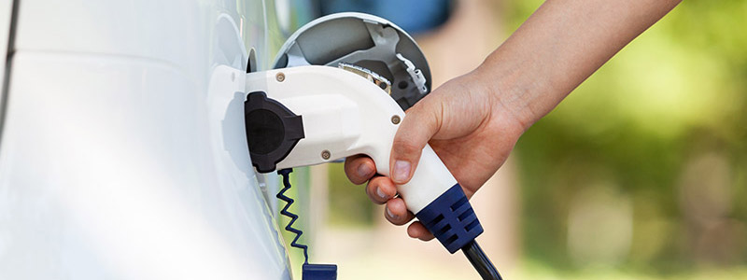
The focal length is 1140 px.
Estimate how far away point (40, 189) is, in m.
0.735
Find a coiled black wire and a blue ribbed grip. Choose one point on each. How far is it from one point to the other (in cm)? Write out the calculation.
Coiled black wire: pixel (290, 215), depth ~ 101.2 cm
Blue ribbed grip: pixel (451, 219), depth ~ 103.0 cm
Gap in the image plane ~ 14.4 cm
Depth gap = 103.0 - 101.2 = 1.8 cm
Total distance = sqrt(gap in the image plane**2 + depth gap**2) = sqrt(14.4**2 + 1.8**2) = 14.5 cm
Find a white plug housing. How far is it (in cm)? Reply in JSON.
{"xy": [348, 125], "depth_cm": 94.4}
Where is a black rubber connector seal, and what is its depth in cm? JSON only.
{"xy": [270, 131], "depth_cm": 91.8}
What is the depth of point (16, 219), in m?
0.728
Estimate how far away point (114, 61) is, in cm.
74.5
